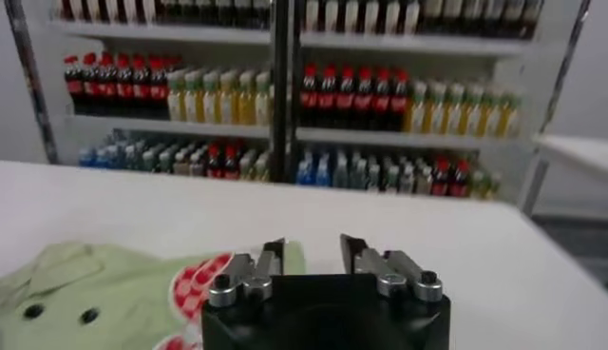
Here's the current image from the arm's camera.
| Euclidean distance the spot at (268,111) to the shirt at (104,290) | 102.0 cm |
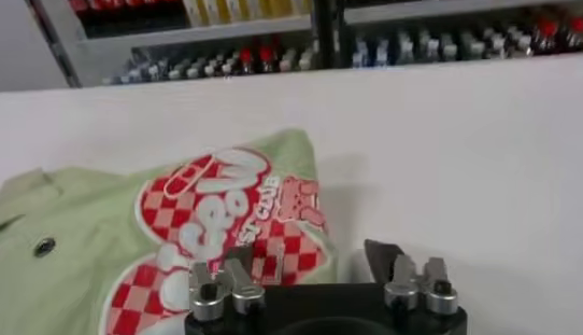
| Euclidean distance the spot at (437,7) to the spot at (160,22) | 92.3 cm |
